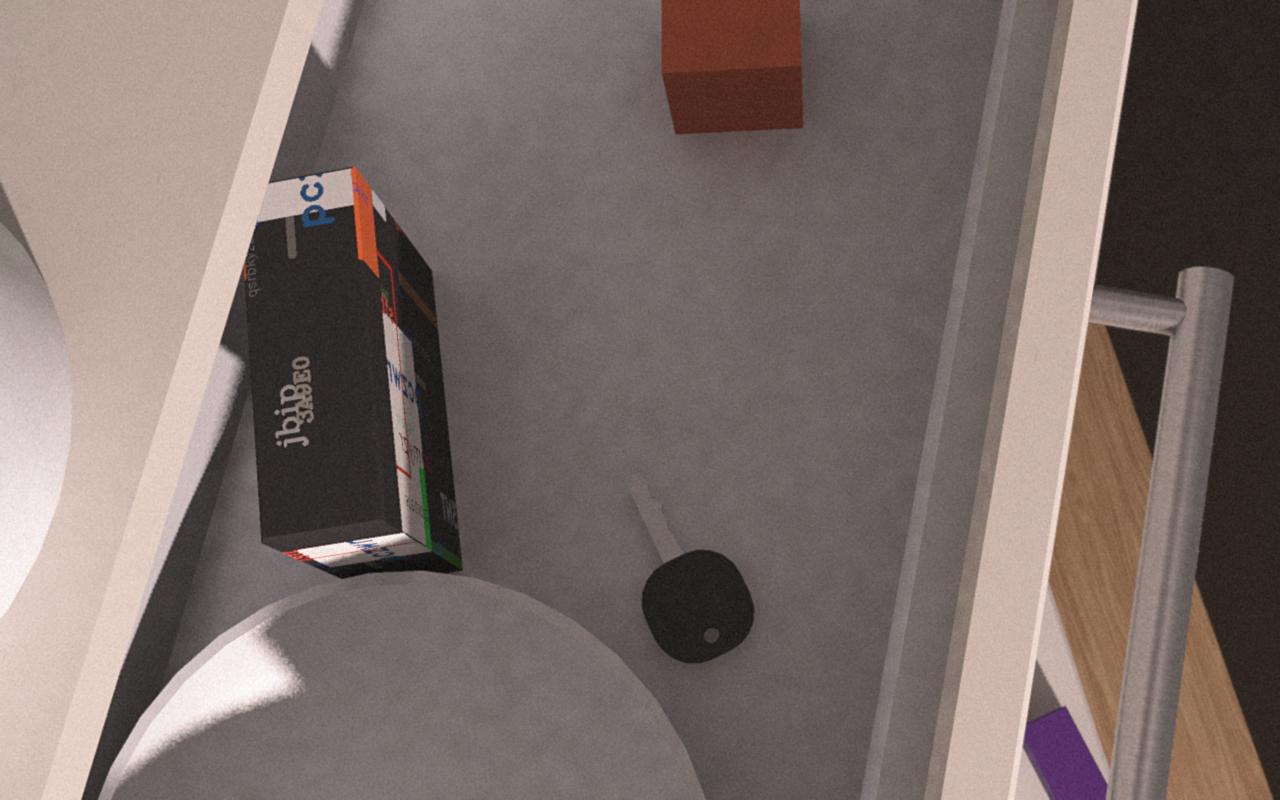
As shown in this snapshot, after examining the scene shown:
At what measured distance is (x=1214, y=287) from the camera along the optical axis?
0.297 m

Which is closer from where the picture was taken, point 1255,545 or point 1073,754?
point 1073,754

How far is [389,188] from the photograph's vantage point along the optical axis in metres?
0.400

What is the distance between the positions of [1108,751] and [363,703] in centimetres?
131.1

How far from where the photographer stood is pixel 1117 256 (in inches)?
59.40

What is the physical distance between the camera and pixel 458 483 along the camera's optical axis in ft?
1.230

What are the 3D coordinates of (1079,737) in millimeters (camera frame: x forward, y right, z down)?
(601, 184, 141)

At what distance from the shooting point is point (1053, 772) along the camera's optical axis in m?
0.599

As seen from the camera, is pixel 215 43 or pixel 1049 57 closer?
pixel 215 43

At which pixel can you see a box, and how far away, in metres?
[347,384], 0.311 metres

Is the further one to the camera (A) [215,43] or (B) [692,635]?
(B) [692,635]

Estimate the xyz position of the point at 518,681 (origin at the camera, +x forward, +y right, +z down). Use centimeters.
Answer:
(34.7, -2.9, 6.8)

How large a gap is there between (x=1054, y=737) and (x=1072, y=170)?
410 mm

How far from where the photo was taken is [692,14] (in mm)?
363

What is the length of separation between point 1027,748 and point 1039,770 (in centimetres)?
1.0

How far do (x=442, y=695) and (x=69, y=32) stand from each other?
176 mm

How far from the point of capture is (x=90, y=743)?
238 millimetres

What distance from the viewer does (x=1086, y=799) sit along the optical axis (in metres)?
0.594
